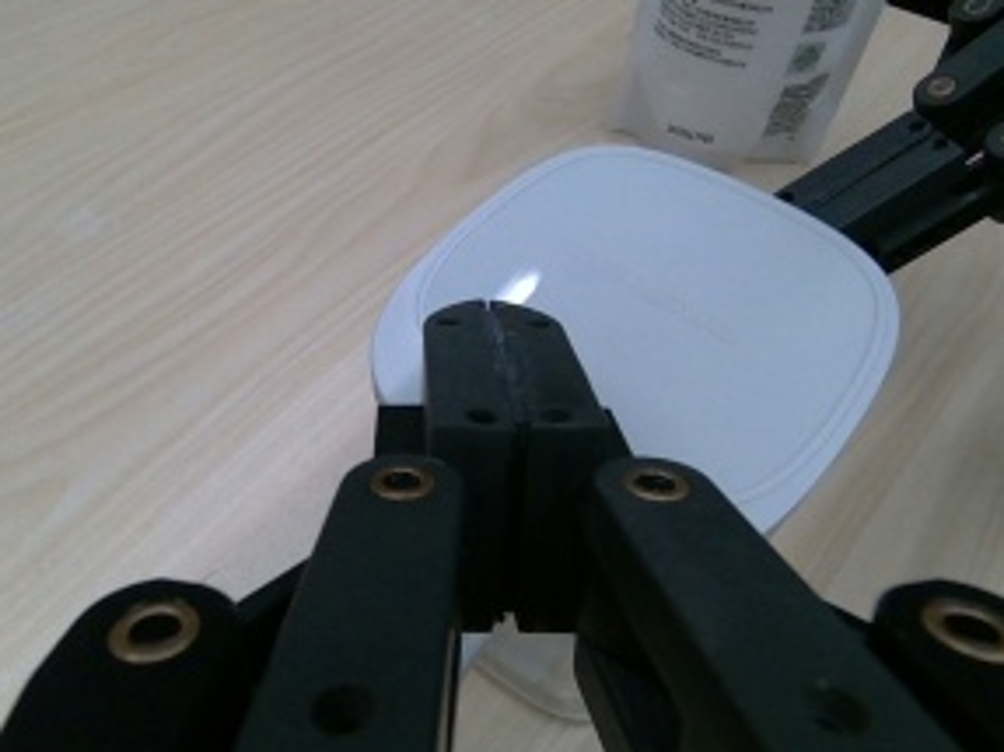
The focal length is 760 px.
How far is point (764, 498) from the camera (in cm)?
9.7
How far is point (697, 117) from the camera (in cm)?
32.5
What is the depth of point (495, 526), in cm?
8.6
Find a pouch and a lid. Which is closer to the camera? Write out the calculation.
Pouch: pixel (746, 40), depth ~ 29.2 cm
Lid: pixel (694, 302), depth ~ 12.1 cm
Comparison: 12.1 < 29.2
Closer: lid
